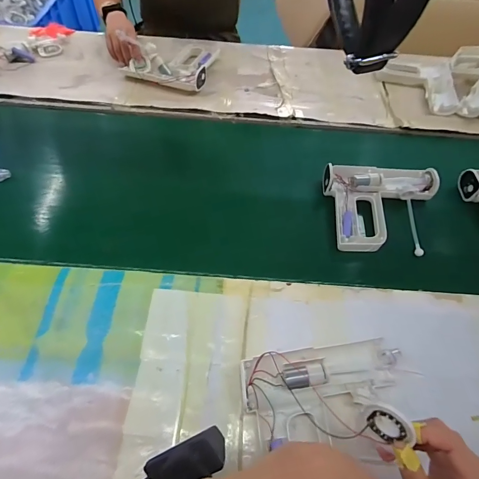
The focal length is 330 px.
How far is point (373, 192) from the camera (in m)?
0.60
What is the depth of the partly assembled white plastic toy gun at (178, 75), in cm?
85.1
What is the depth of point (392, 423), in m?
0.30
